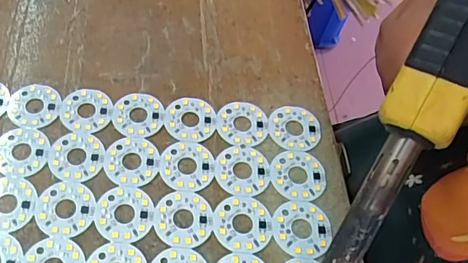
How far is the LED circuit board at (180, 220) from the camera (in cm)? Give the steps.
Endpoints: (154, 220), (213, 220)
True size ≈ 3.0 cm
Apparent size = 213 - 154 = 59 px
Focal length ≈ 460 px
Depth = focal length * true size / apparent size = 460 * 3.0 / 59 = 23.4 cm
